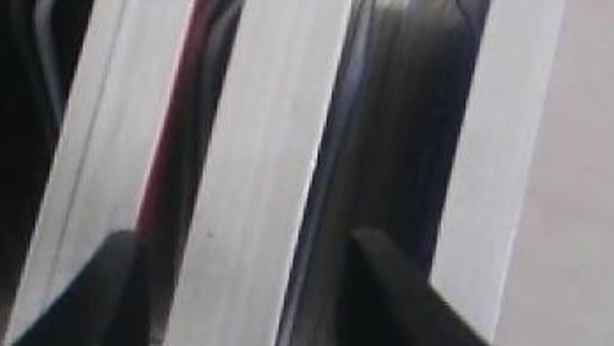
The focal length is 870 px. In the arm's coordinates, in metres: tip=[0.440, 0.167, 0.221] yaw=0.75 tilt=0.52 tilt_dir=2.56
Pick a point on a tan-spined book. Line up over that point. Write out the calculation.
Tan-spined book: at (283, 119)
Going straight down, the gripper lands at: (263, 279)
Gap right in the picture ≈ 0.003 m
Gap up in the picture ≈ 0.026 m
Picture right, in the arm's axes = (cos(yaw), sin(yaw)) = (cos(0.75), sin(0.75)) = (0.732, 0.682)
Picture up, in the arm's axes = (-sin(yaw), cos(yaw)) = (-0.682, 0.732)
Move = gap right · picture right + gap up · picture up = 0.003 · (0.732, 0.682) + 0.026 · (-0.682, 0.732) = (-0.016, 0.021) m
Target = tip + move = (0.440, 0.167) + (-0.016, 0.021) = (0.424, 0.188) m
Distance to move = √((-0.016)² + 0.021²) = 0.026 m
Lined up to begin with (within 0.02 m)? 0.026 ≥ 0.02, so no
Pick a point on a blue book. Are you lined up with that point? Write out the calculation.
Blue book: at (528, 27)
Going straight down, the gripper lands at: (263, 279)
Gap right in the picture ≈ 0.044 m
Gap up in the picture ≈ 0.041 m
Picture right, in the arm's axes = (cos(yaw), sin(yaw)) = (cos(0.75), sin(0.75)) = (0.732, 0.682)
Picture up, in the arm's axes = (-sin(yaw), cos(yaw)) = (-0.682, 0.732)
Move = gap right · picture right + gap up · picture up = 0.044 · (0.732, 0.682) + 0.041 · (-0.682, 0.732) = (0.004, 0.060) m
Target = tip + move = (0.440, 0.167) + (0.004, 0.060) = (0.444, 0.227) m
Distance to move = √(0.004² + 0.060²) = 0.060 m
Lined up (within 0.02 m)? 0.060 ≥ 0.02, so no
